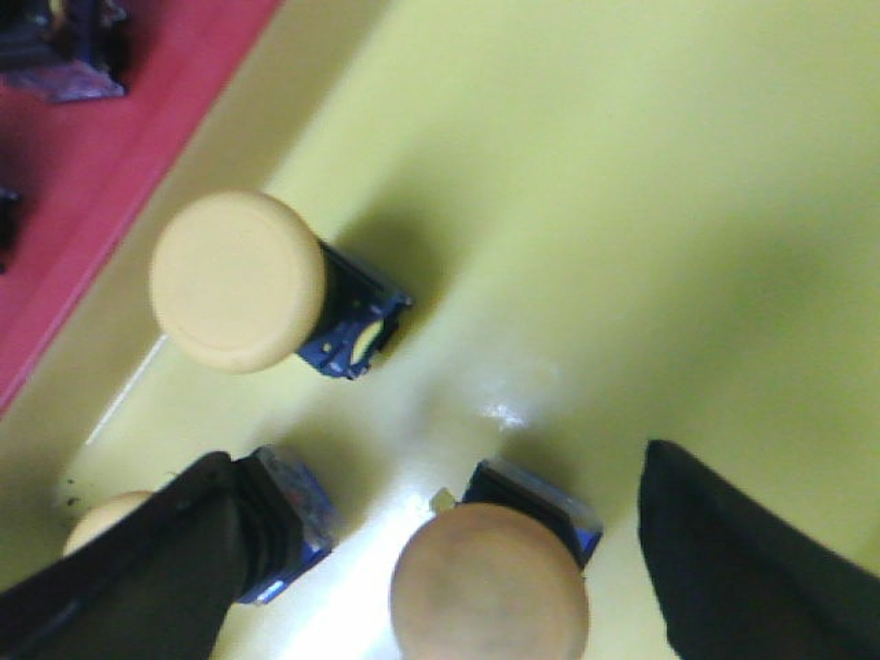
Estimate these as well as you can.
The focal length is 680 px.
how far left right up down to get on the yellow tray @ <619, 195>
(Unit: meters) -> 0.050 to the right and 0.033 up
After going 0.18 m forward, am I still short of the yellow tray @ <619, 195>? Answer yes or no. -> No
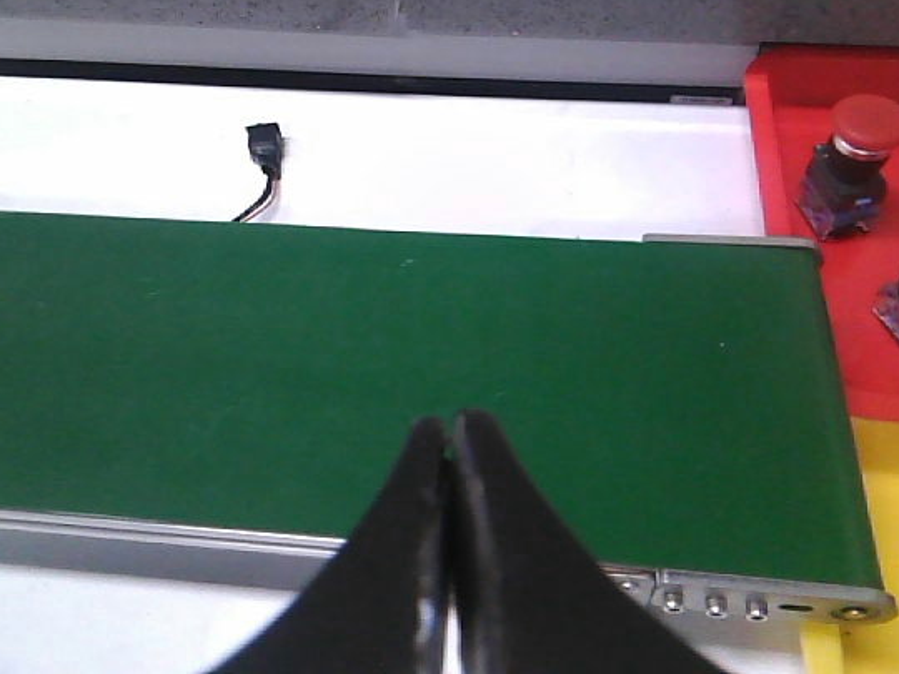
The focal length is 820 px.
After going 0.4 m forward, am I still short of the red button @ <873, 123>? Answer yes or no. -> No
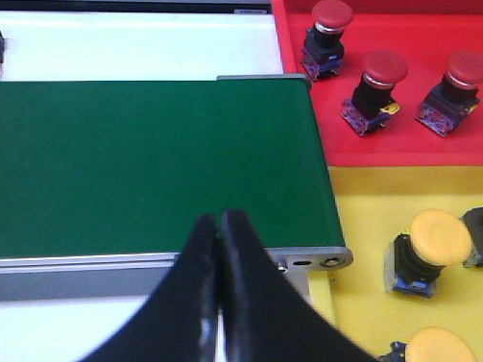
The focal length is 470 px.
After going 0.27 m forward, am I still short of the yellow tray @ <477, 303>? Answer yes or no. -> No
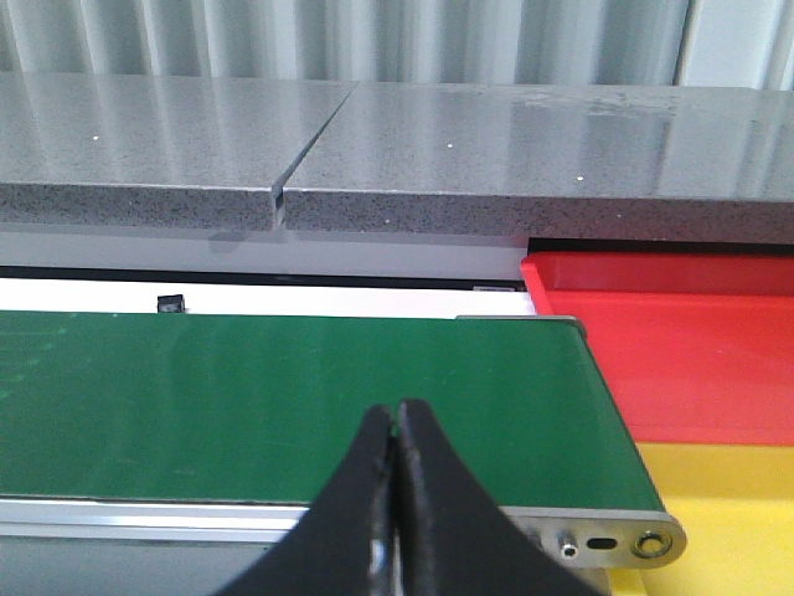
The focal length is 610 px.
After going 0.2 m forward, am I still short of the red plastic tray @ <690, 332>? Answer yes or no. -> Yes
